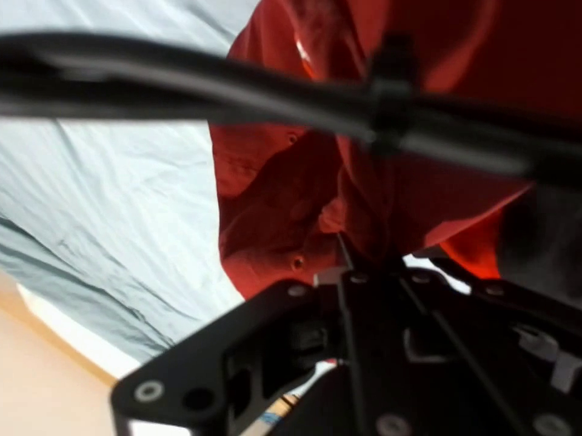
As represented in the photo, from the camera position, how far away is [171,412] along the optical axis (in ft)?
0.268

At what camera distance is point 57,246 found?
48.56 inches

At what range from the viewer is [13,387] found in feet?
5.043

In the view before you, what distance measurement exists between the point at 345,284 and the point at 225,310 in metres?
0.895

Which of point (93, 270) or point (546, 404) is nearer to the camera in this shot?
point (546, 404)

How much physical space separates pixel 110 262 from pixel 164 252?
30.2 cm

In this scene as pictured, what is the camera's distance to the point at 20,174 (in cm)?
98.3

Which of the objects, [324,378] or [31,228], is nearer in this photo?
[324,378]

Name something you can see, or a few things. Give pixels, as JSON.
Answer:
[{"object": "blurred black cable", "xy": [285, 96]}]

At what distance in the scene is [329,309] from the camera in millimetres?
123

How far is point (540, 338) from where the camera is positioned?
0.360 feet

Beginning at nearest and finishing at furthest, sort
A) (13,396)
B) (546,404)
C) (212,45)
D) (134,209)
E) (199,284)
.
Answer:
(546,404) → (212,45) → (134,209) → (199,284) → (13,396)

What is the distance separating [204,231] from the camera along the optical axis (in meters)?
0.750

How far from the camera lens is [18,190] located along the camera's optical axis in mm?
1069

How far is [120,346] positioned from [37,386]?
1.478 ft

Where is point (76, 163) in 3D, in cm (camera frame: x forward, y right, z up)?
(80.3, -39.0, 9.8)

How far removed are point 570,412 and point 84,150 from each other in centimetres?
79.2

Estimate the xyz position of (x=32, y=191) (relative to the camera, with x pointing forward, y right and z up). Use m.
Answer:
(1.030, -0.601, 0.061)
